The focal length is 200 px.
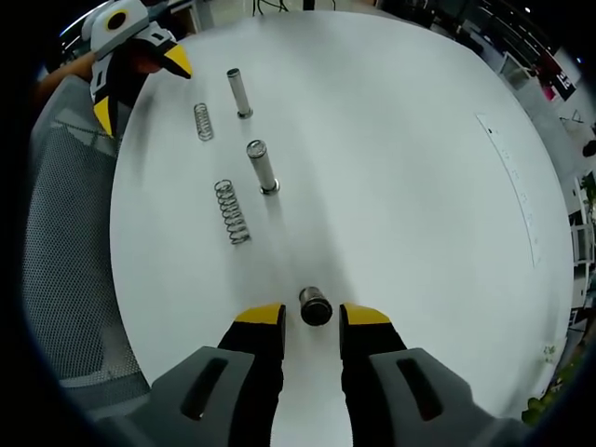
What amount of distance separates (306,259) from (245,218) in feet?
0.189

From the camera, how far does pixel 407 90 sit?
20.5 centimetres

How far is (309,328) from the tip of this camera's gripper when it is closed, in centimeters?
1.9

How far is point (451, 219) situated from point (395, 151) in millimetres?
89

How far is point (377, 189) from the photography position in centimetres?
16.2

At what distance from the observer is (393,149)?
0.571 ft

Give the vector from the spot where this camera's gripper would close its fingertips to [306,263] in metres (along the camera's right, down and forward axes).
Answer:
(-0.003, -0.030, 0.019)

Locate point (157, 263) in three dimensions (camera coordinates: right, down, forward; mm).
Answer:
(-134, 38, 140)

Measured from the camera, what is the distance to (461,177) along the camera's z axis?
0.561 feet

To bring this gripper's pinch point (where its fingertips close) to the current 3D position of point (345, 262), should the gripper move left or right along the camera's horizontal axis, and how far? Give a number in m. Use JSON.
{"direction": "right", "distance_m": 0.027}

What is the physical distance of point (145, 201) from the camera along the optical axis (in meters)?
0.154

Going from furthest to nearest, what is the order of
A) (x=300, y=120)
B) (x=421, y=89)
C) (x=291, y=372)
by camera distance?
(x=421, y=89) > (x=300, y=120) > (x=291, y=372)

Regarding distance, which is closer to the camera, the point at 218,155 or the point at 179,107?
the point at 218,155

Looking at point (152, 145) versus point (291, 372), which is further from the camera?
point (152, 145)

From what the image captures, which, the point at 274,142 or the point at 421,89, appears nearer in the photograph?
the point at 274,142

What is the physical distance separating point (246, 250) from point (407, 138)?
19.4 centimetres

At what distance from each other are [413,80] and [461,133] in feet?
0.367

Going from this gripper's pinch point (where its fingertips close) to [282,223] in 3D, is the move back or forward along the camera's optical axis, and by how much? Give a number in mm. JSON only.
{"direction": "forward", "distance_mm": 26}

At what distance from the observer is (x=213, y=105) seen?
0.186 metres

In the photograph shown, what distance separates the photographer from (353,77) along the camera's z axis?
8.05 inches

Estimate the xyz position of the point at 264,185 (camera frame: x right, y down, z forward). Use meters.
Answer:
(-0.031, -0.027, 0.146)

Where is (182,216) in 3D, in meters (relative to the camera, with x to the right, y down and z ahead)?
(-0.109, -0.004, 0.151)

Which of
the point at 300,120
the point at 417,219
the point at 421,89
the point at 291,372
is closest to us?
the point at 291,372

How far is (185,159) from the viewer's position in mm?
166

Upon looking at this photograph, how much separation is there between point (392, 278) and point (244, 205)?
133mm

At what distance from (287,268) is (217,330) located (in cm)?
7.7

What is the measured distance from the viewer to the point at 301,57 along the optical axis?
0.710 ft
